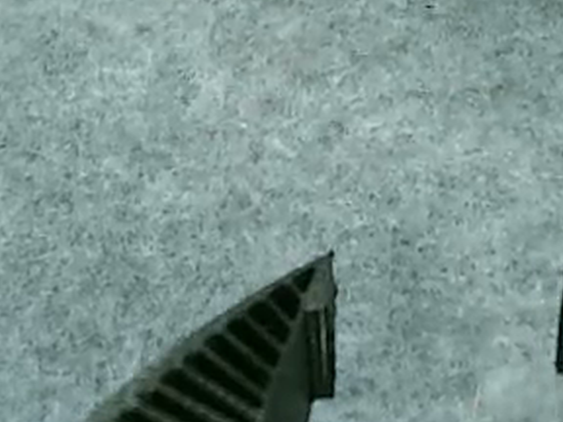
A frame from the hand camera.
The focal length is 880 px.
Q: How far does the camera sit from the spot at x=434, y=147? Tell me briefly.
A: Relative to the camera, the spot at x=434, y=147 sits at a depth of 6.8 inches.
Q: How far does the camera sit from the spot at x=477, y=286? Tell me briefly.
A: Relative to the camera, the spot at x=477, y=286 sits at a depth of 6.4 inches.
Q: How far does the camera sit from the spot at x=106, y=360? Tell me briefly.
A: Relative to the camera, the spot at x=106, y=360 sits at a depth of 7.2 inches.
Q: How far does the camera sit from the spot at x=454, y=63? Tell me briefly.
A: Relative to the camera, the spot at x=454, y=63 sits at a depth of 7.0 inches.
